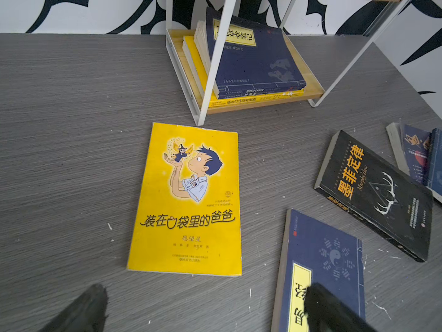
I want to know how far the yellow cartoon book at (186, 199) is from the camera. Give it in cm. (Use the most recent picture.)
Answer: Approximately 30.2 cm.
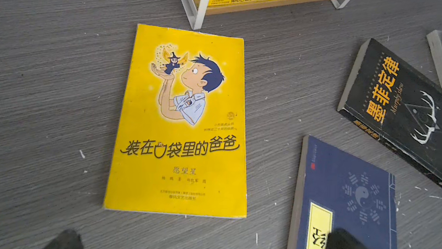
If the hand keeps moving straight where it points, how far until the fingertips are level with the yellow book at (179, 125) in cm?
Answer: Approximately 19.1 cm.
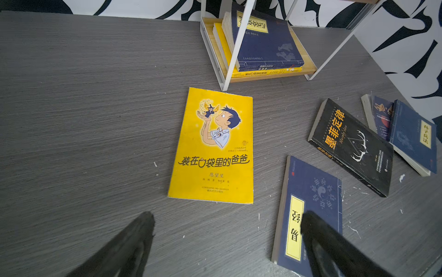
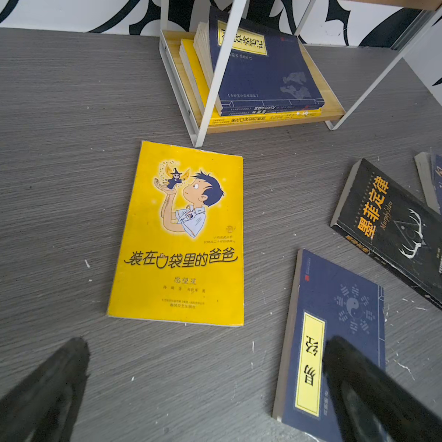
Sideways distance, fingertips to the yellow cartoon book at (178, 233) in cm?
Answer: 2.9 cm left.
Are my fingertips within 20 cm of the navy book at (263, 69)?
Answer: No.
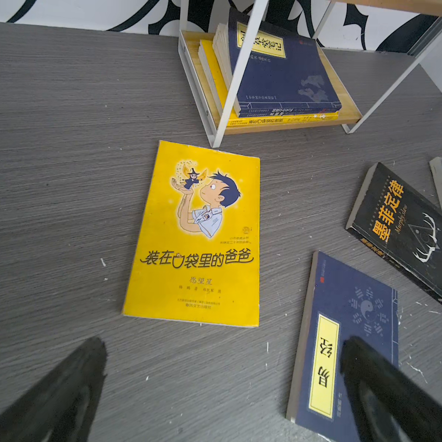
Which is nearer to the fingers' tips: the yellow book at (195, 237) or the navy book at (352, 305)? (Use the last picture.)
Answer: The yellow book.
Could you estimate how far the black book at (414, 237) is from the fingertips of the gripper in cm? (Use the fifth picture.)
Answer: Approximately 42.8 cm.
